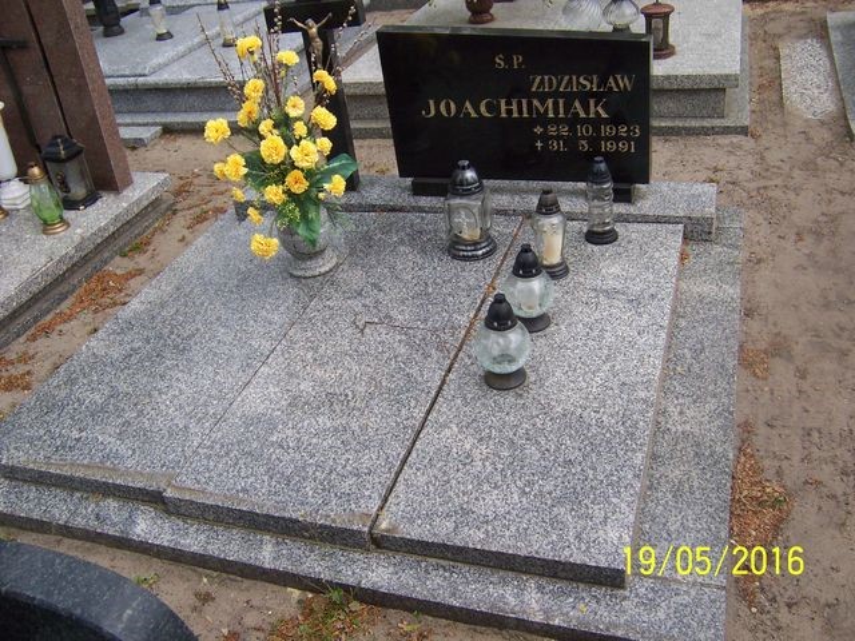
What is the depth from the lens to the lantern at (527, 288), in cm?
223.7
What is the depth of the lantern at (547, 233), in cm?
243.7
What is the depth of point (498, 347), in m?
1.971
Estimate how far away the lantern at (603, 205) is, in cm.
258.5
